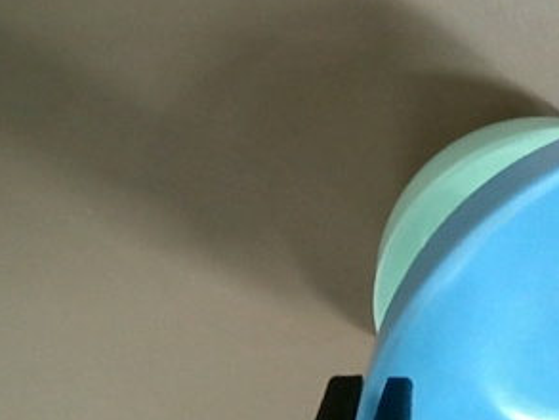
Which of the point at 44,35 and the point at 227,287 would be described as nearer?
the point at 44,35

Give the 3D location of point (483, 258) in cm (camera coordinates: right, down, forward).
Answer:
(4.8, 1.2, 17.1)

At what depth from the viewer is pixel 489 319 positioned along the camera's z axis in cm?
17.8

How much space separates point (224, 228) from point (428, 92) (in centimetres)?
10.3

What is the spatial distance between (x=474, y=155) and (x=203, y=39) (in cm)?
11.2

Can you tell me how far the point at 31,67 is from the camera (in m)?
0.287

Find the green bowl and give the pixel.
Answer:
[439, 218]

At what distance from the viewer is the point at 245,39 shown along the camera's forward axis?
0.285 m

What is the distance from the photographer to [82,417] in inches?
14.37

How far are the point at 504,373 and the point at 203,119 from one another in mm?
164

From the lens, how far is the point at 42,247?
1.059 ft

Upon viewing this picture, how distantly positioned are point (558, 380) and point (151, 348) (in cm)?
20.9

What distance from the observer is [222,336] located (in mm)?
349

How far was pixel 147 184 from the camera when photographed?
12.27 inches

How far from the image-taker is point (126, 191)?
1.027 feet

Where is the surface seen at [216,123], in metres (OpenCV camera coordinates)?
(-0.024, -0.035, 0.300)

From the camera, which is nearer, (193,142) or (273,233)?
(193,142)

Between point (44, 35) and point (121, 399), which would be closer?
point (44, 35)
